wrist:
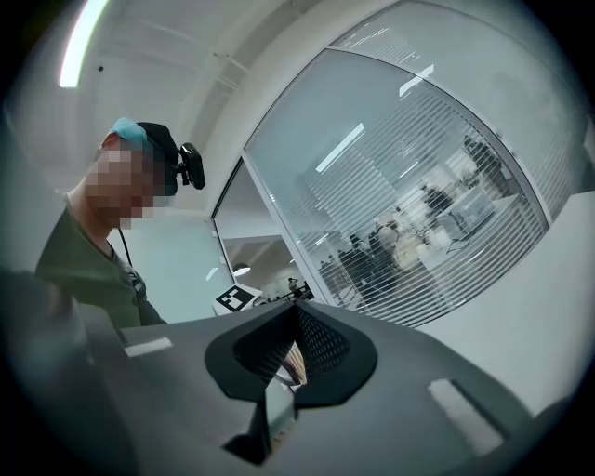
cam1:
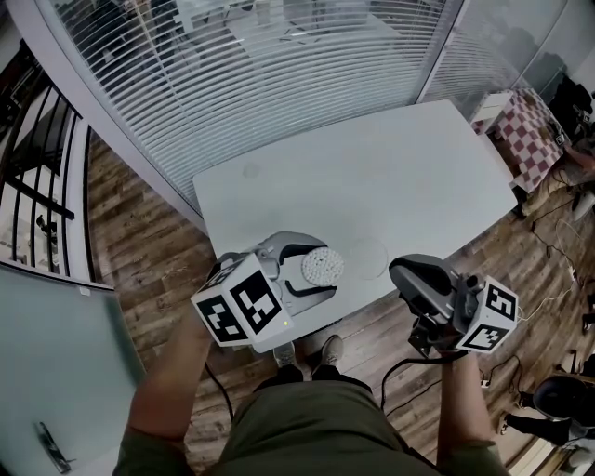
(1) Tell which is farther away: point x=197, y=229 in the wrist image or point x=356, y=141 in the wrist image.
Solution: Point x=197, y=229 in the wrist image
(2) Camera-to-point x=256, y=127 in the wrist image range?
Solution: 955 mm
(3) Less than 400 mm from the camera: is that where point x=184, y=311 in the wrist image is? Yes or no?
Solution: No
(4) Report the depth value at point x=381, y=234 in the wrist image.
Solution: 534 mm
